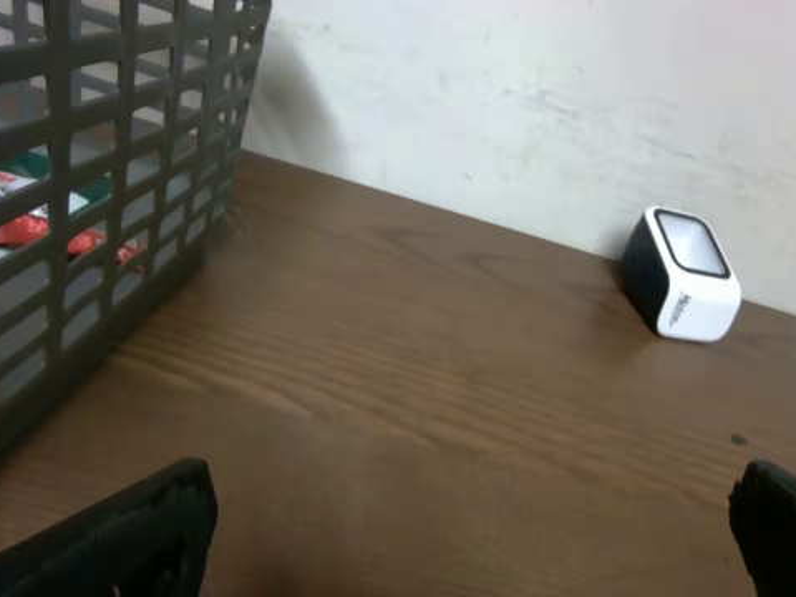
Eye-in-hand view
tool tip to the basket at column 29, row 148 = 17.0 cm
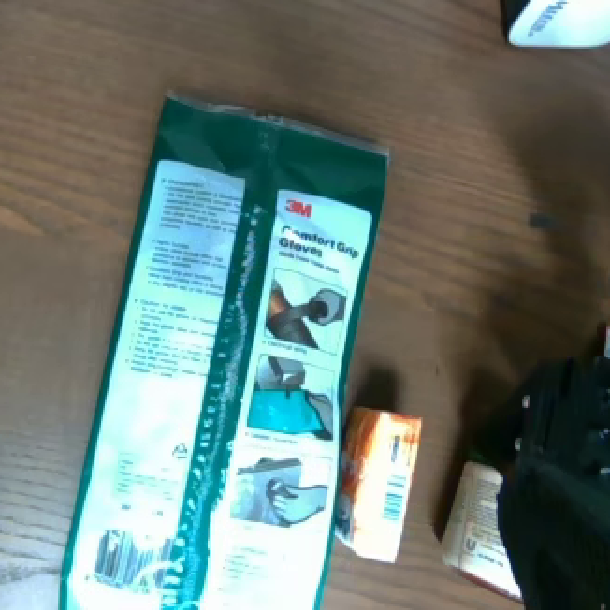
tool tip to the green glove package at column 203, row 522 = 23.6 cm
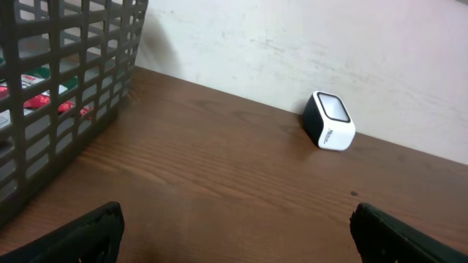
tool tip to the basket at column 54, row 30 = 17.3 cm
